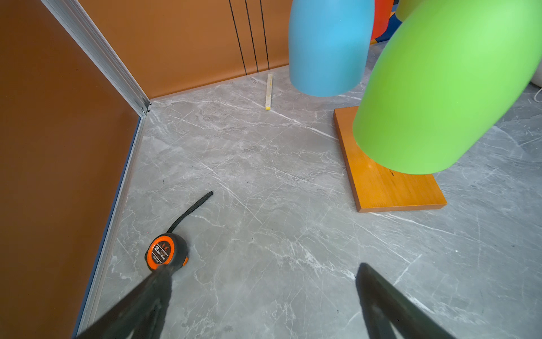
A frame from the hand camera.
Of the spot at pixel x=437, y=128 and the spot at pixel x=202, y=164, the one nearer the lens is the spot at pixel x=437, y=128.
From the lens, the spot at pixel x=152, y=138 is about 0.480 metres away.
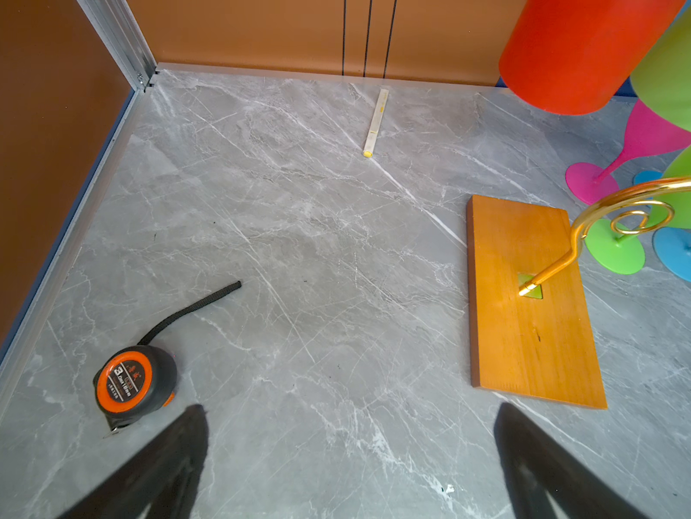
Of the spot at pixel x=458, y=56 and the spot at pixel x=117, y=444, the one nearer the lens is the spot at pixel x=117, y=444.
From the lens, the spot at pixel x=113, y=280 is about 0.322 metres away.
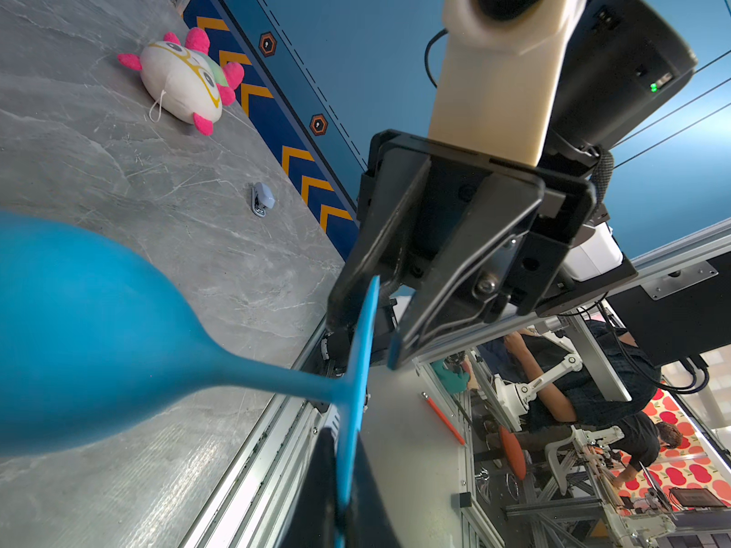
Of the spot at pixel x=300, y=457 and the spot at pixel x=504, y=188, the one nearer the lens is the spot at pixel x=504, y=188.
From the lens, the spot at pixel x=209, y=177 is about 0.484 metres away.
